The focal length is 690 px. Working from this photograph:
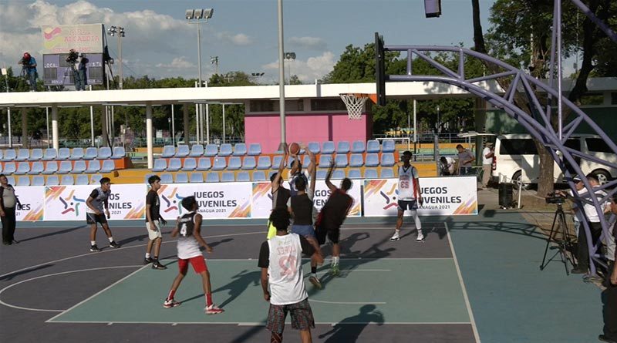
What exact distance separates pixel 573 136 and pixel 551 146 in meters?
14.6

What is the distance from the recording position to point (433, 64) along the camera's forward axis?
13680mm

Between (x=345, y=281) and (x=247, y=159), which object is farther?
(x=247, y=159)

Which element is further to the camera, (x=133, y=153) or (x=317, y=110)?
(x=133, y=153)

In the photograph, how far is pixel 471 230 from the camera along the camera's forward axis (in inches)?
726

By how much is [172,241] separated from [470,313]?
9869 millimetres

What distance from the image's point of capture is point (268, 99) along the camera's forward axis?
31.9 metres

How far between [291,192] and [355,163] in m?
14.1

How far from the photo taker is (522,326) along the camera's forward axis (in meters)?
9.32

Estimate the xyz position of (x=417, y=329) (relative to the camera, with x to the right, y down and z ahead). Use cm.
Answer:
(146, 212, 928)

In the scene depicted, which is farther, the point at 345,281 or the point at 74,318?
the point at 345,281

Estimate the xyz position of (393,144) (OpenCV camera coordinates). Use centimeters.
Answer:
(342, -108, 2781)

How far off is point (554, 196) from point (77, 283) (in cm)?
922

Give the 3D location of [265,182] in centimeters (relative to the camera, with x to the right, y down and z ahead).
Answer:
(-138, 35, 2231)

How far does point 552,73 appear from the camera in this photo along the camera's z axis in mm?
13305

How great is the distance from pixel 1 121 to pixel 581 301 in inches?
2984

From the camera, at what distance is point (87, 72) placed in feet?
139

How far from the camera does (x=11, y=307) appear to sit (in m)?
11.3

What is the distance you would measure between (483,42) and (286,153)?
11.5m

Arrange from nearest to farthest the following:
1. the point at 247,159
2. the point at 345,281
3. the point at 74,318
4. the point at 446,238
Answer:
the point at 74,318 → the point at 345,281 → the point at 446,238 → the point at 247,159

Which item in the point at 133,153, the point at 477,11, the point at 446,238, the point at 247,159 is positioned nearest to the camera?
the point at 446,238

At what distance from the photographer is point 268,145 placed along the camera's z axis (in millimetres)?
32438

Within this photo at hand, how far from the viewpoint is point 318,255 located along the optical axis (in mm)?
8148
